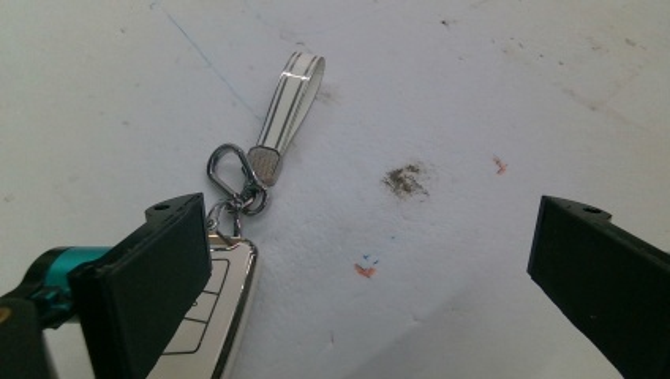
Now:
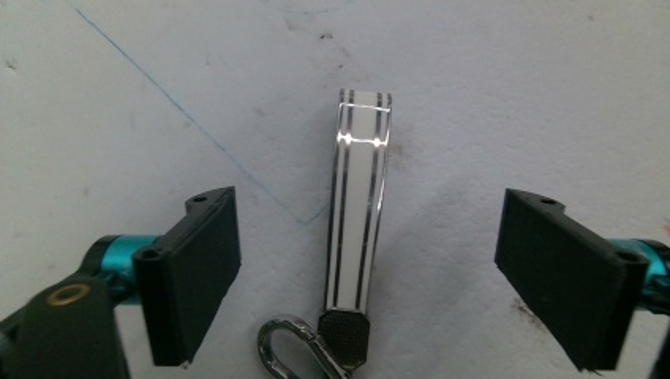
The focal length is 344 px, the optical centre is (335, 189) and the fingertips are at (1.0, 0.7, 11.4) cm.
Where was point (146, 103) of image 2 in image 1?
[188, 55]
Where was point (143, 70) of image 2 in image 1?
[192, 42]
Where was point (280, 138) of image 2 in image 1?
[259, 80]
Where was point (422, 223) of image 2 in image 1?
[333, 130]
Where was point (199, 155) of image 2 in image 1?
[209, 80]
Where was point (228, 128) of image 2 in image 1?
[230, 72]
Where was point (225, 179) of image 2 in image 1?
[219, 92]
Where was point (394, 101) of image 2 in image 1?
[325, 63]
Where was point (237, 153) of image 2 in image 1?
[232, 83]
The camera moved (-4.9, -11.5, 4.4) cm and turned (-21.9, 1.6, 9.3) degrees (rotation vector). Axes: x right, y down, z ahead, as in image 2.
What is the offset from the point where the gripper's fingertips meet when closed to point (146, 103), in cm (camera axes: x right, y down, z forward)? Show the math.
Same point in image 1: (188, 55)
Lens distortion: small
Corrected for the turn = (188, 55) rotated by (21.9, -1.6, -9.3) degrees = (99, -99)
Parallax in y = -99 - 103 = -202 px
Pixels from centre = -99 - 189 = -288 px
Depth = (focal length * move down - pixels from centre * move ahead) / parallax = (344 * (-11.5) - (-288) * 4.4) / (-202) = (-3956 - (-1267.2)) / (-202) = -2688.8 / (-202) = 13.3 cm
Right of the camera = (x - centre x) * depth / focal length = (146 - 335) * 13.3 / 344 = -7.3 cm
Down from the camera = (y - centre y) * depth / focal length = (103 - 189) * 13.3 / 344 = -3.3 cm
Offset = (right, down, depth) - fingertips = (-7.3, -3.3, 13.3) - (1.0, 0.7, 11.4) = (-8.3, -4.0, 1.9) cm
Between the fingers? no
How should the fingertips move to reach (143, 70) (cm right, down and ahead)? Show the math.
Same point in image 1: (192, 42)
Lens distortion: small
Corrected for the turn = (192, 42) rotated by (21.9, -1.6, -9.3) degrees = (97, -121)
Parallax in y = -121 - 70 = -191 px
Pixels from centre = -121 - 189 = -310 px
Depth = (focal length * move down - pixels from centre * move ahead) / parallax = (344 * (-11.5) - (-310) * 4.4) / (-191) = (-3956 - (-1364)) / (-191) = -2592 / (-191) = 13.6 cm
Right of the camera = (x - centre x) * depth / focal length = (143 - 335) * 13.6 / 344 = -7.6 cm
Down from the camera = (y - centre y) * depth / focal length = (70 - 189) * 13.6 / 344 = -4.7 cm
Offset = (right, down, depth) - fingertips = (-7.6, -4.7, 13.6) - (1.0, 0.7, 11.4) = (-8.6, -5.4, 2.2) cm
Between the fingers? no
